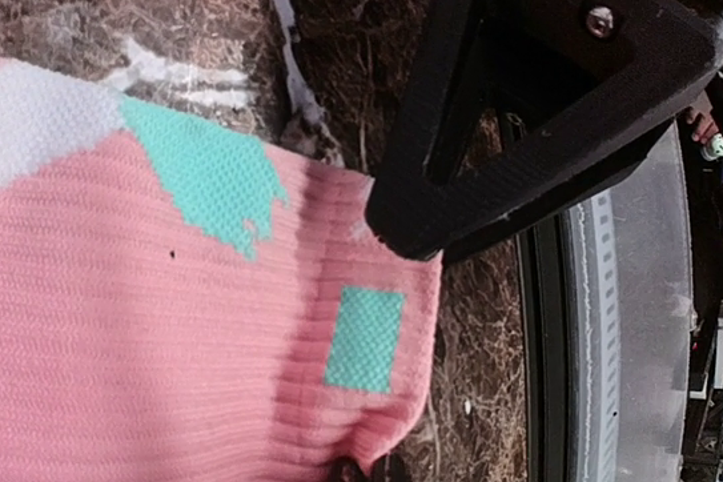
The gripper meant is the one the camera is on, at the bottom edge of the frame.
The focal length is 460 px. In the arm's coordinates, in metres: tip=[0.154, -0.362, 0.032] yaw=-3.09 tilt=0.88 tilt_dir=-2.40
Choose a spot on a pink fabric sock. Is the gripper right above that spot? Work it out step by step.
Pink fabric sock: pixel (181, 328)
Going straight down, the gripper lands at: (337, 458)
Offset right in the picture ≈ -0.037 m
Offset up in the picture ≈ 0.035 m
Picture right, in the arm's axes = (cos(yaw), sin(yaw)) = (cos(-3.09), sin(-3.09)) = (-0.999, -0.052)
Picture up, in the arm's axes = (-sin(yaw), cos(yaw)) = (0.052, -0.999)
Move = offset right × picture right + offset up × picture up = -0.037 × (-0.999, -0.052) + 0.035 × (0.052, -0.999) = (0.039, -0.033) m
New position = tip + move = (0.154, -0.362) + (0.039, -0.033) = (0.193, -0.395) m
Length of the move = √(0.039² + (-0.033)²) = 0.051 m
Lined up (within 0.02 m)? 0.051 ≥ 0.02, so no
